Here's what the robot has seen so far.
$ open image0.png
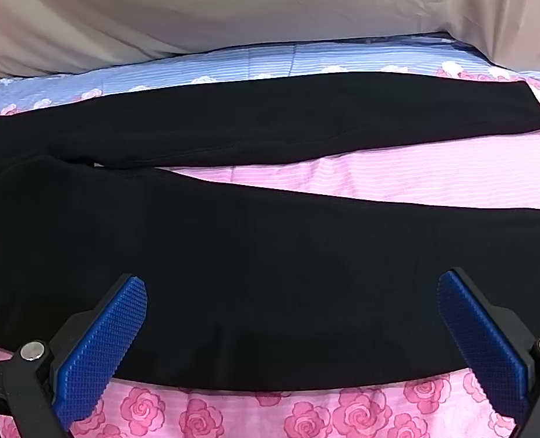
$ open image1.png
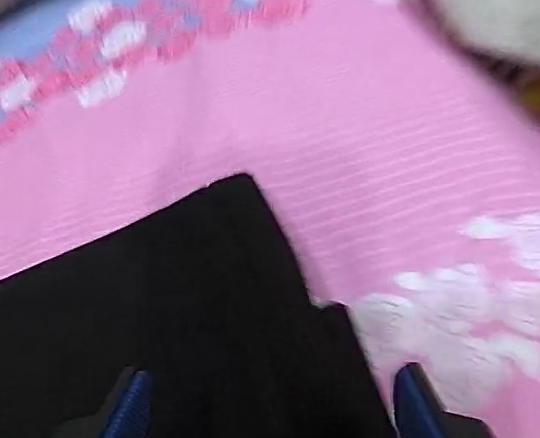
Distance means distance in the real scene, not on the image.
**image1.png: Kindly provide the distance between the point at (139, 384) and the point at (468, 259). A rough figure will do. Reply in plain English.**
The distance is about 4 in.

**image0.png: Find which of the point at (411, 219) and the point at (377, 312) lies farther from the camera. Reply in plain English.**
The point at (411, 219), I'd say.

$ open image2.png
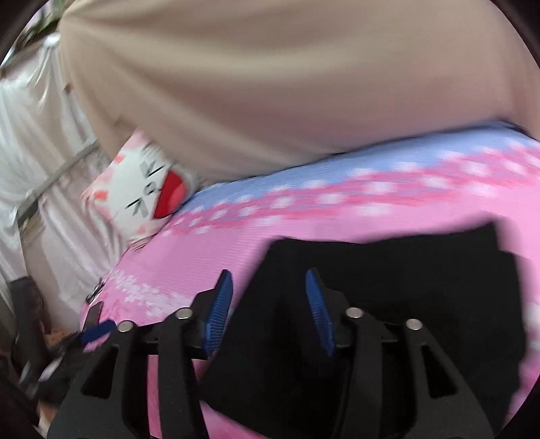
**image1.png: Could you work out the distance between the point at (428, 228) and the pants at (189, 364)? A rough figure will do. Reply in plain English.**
About 4 in, straight-line.

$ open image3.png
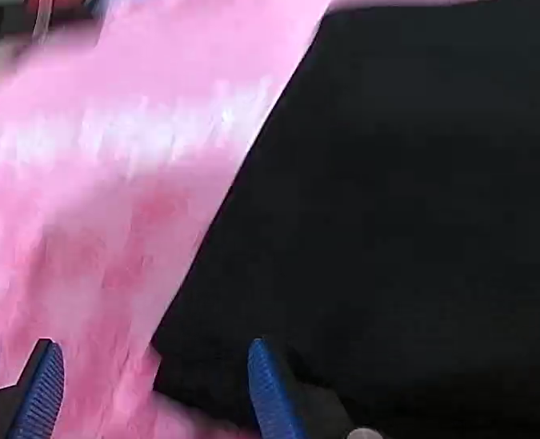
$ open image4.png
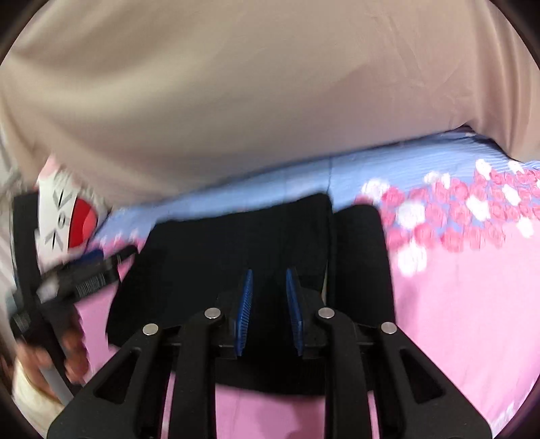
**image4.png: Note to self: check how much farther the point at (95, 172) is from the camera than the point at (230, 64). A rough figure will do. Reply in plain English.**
Around 8 in, I think.

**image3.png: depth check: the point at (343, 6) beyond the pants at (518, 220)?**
yes

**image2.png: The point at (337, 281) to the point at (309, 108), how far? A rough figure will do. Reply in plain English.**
Roughly 12 in.

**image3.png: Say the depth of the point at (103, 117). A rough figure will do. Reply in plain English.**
About 15 in.

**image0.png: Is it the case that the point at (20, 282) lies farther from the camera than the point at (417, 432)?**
yes

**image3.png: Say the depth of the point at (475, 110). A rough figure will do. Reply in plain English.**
About 8 in.

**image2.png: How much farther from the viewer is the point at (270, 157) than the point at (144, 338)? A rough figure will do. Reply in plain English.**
It's 17 in farther away.

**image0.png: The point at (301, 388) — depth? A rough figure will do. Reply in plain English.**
Depth: 8 in.

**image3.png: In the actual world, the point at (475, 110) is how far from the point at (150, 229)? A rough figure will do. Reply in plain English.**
Just about 7 in.

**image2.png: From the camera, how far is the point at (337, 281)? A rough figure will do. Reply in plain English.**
Approximately 7 in.

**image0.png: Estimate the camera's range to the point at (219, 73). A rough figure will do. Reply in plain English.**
Approximately 20 in.

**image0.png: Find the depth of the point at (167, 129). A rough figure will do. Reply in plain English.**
Around 15 in.

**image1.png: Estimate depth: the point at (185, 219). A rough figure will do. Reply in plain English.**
8 in from the camera.

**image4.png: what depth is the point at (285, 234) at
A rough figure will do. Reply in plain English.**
7 in from the camera.

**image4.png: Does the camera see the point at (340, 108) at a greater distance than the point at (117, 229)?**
no

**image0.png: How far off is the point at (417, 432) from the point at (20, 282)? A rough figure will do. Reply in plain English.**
Around 13 in.

